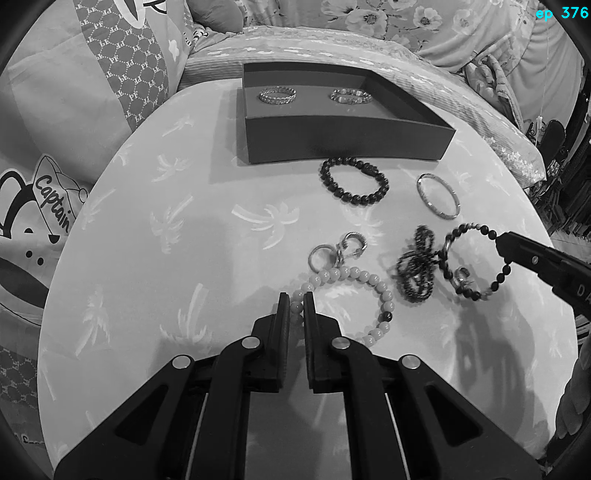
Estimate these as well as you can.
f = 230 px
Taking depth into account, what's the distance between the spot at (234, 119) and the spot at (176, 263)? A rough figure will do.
0.21 metres
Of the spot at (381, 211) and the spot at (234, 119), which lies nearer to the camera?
the spot at (381, 211)
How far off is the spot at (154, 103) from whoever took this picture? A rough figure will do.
0.28 metres
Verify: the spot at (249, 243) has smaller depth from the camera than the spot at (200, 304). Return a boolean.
false
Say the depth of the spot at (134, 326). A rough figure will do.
0.11 metres
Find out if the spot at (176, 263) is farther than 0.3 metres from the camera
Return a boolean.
false
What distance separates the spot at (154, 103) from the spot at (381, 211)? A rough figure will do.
0.39 metres
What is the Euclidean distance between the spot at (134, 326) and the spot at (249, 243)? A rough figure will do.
0.10 metres
